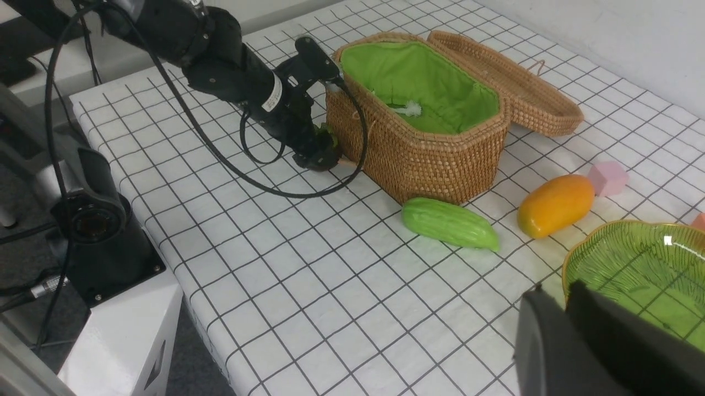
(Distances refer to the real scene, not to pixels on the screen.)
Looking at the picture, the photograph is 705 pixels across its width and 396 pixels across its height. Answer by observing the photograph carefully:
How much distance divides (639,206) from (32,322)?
1.47m

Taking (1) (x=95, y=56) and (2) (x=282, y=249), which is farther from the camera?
(1) (x=95, y=56)

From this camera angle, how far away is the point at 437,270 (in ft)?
2.03

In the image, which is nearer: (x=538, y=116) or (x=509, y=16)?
(x=538, y=116)

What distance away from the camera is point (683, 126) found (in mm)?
812

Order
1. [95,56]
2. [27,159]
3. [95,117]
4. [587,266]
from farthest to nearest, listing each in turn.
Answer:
[95,56] → [95,117] → [587,266] → [27,159]

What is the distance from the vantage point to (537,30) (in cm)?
103.2

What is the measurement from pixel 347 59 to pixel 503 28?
45.4cm

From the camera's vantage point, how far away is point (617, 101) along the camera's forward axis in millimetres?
860

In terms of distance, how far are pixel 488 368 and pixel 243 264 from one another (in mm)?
314

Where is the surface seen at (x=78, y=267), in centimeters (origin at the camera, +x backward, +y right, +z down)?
(-55.3, -31.3, 6.6)

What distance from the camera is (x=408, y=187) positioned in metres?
0.66

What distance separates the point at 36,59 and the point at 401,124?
0.75m

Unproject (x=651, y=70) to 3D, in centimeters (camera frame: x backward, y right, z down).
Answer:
(-87.4, 50.2, -23.9)

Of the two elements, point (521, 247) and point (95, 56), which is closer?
point (521, 247)

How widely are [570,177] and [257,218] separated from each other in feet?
1.37

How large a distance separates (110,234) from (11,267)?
4.501 feet

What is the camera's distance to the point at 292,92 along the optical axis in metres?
0.59

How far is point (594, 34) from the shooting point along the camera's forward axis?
0.93 meters

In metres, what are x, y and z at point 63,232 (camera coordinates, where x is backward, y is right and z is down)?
(-0.509, -0.304, 0.026)

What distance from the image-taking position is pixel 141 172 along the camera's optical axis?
2.420 feet

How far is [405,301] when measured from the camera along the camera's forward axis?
58.8 centimetres

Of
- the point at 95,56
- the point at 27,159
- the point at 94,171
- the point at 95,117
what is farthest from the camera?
the point at 95,56
